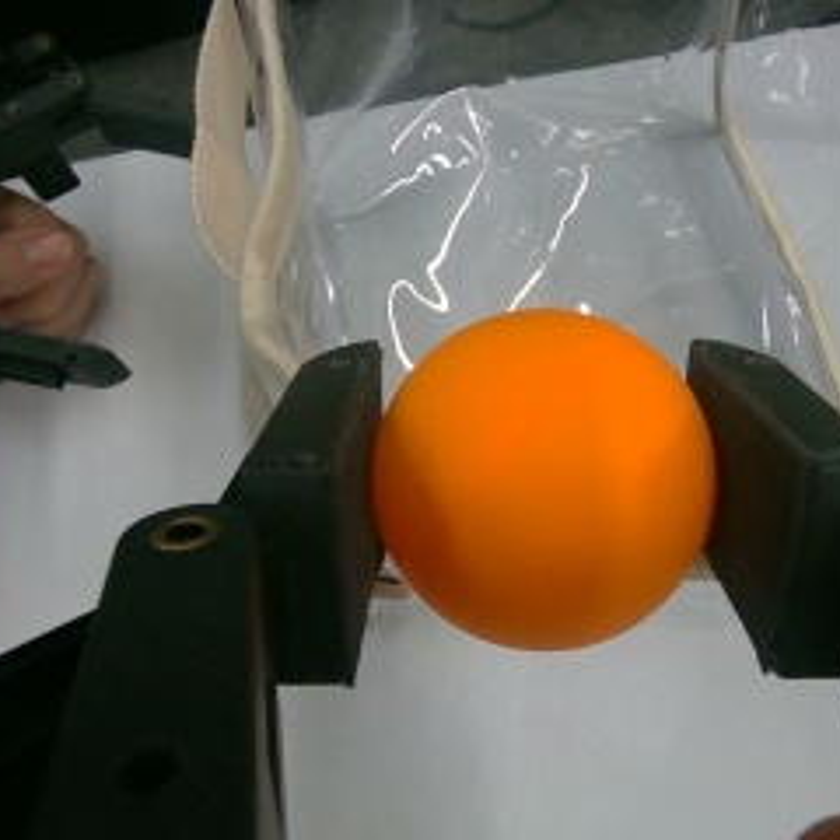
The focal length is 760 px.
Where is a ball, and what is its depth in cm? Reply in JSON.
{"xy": [540, 477], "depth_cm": 8.6}
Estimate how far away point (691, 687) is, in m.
0.303
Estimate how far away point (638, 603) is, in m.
0.090
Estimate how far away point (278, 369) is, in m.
0.105
